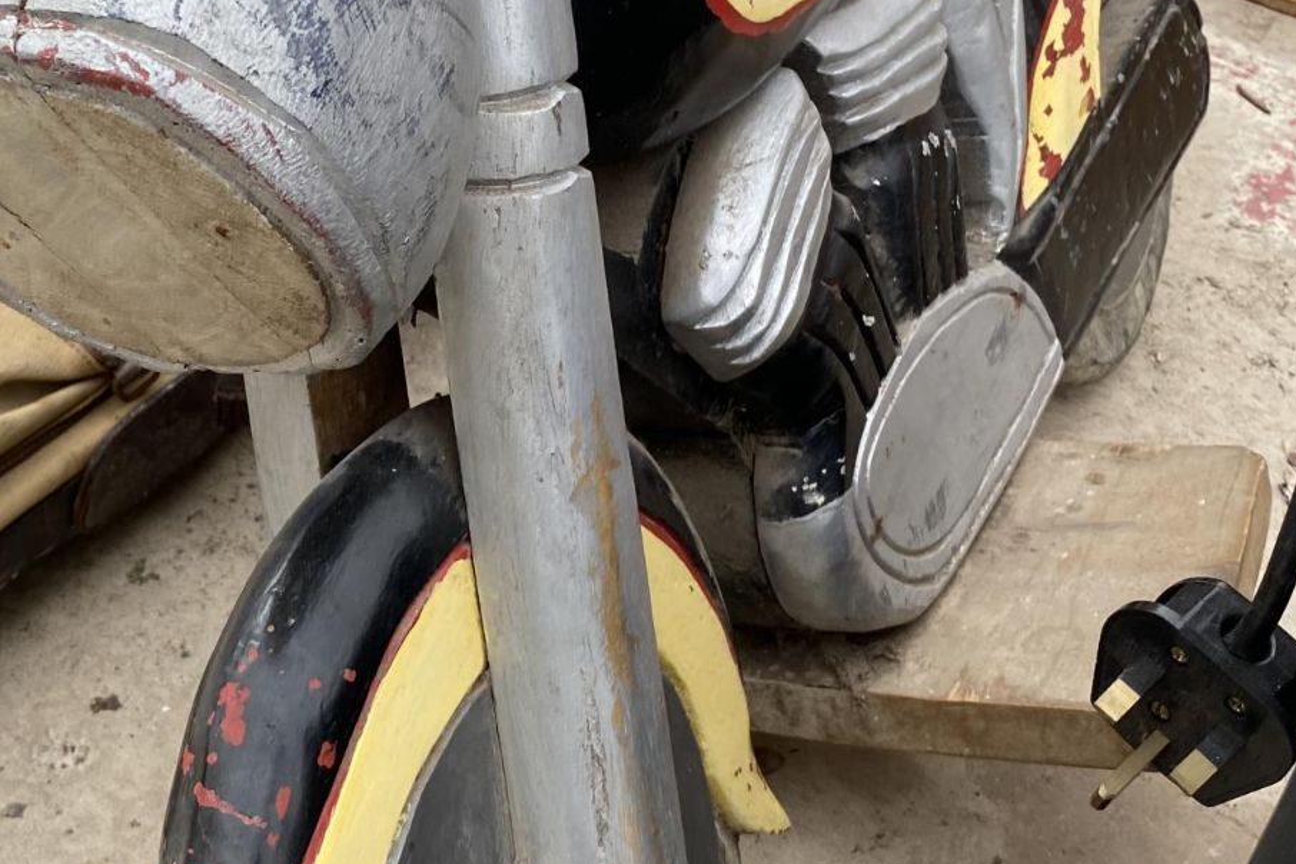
closer: the wooden plank at (1027, 612) or the wooden motorcycle ride ... The wooden motorcycle ride
the silver side cover at (914, 462) camera depth ... 103.4 centimetres
